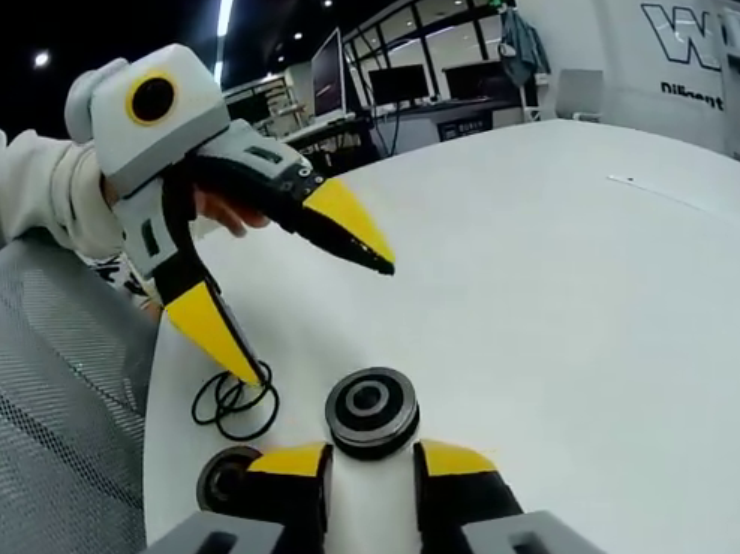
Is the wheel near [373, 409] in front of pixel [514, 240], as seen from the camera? Yes
